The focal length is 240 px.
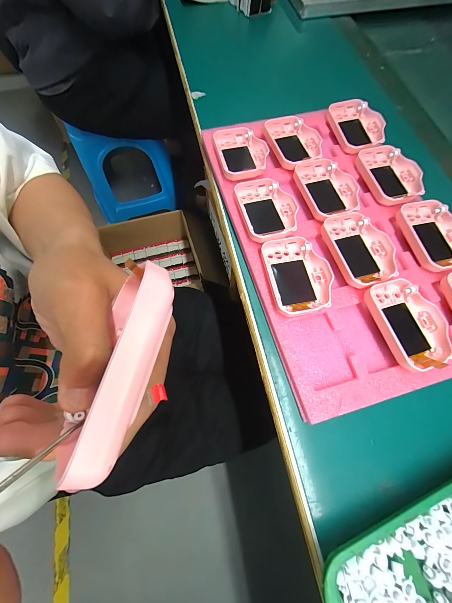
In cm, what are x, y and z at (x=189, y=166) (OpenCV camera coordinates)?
(-13.8, -51.4, 92.5)

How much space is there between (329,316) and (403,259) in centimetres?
11.3

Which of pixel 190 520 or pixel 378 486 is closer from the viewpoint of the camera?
pixel 378 486

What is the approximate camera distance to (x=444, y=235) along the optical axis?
0.271 m

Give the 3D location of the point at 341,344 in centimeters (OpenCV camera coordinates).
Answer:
(11.2, 4.2, 23.5)

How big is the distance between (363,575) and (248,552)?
0.998m

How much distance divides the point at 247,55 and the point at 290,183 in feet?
1.690

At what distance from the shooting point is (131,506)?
0.830m

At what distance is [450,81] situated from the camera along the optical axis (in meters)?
0.435

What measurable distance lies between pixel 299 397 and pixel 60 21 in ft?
2.977

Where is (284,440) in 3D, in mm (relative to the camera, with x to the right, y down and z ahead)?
(52, 121, 213)

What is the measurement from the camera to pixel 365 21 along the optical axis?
1.592 feet

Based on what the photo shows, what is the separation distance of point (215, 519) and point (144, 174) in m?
1.539

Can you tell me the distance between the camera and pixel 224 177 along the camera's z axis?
0.298 metres

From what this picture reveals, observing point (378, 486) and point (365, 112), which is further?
point (365, 112)

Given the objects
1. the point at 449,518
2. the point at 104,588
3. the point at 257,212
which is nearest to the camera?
the point at 449,518

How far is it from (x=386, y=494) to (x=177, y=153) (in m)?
1.053

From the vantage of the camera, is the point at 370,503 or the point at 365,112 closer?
the point at 370,503

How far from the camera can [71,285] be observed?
110 millimetres

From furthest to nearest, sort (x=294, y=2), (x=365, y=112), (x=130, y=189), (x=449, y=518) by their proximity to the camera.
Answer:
(x=130, y=189)
(x=294, y=2)
(x=365, y=112)
(x=449, y=518)

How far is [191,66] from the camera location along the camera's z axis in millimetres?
711

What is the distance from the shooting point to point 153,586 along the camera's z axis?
73.1 cm

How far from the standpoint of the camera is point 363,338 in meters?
0.239
